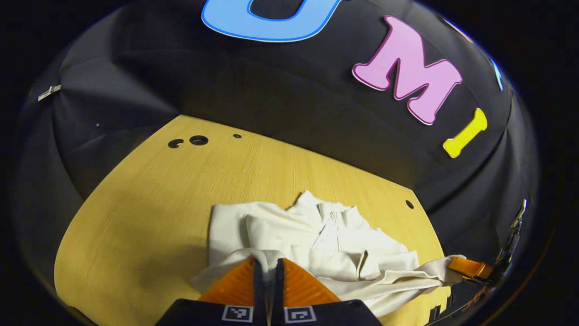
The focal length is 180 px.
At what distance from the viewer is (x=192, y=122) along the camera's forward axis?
1.740ft

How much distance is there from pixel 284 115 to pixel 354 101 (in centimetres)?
21.0

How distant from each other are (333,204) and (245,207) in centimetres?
20.9

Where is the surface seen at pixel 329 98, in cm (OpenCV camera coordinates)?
(11.2, -20.3, 45.1)

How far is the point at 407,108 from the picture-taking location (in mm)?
435

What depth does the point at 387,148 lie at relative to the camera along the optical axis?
56.8 cm

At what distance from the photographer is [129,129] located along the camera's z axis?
41.3 centimetres

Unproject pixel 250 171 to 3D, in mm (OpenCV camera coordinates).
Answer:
(-98, 24, 432)

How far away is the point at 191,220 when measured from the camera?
26.2 cm

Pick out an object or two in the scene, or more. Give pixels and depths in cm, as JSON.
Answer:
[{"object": "cream sweatshirt", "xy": [316, 244], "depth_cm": 29.5}, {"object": "wooden table", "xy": [139, 211], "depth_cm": 22.3}]

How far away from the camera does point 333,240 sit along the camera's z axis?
31.6 cm

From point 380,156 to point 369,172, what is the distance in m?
0.108

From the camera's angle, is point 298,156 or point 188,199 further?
point 298,156

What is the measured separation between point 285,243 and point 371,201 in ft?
1.225

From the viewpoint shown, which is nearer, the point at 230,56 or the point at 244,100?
the point at 230,56

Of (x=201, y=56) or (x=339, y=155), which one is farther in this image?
(x=339, y=155)

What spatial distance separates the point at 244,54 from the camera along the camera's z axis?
1.147 ft

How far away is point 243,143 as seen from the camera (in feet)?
1.732
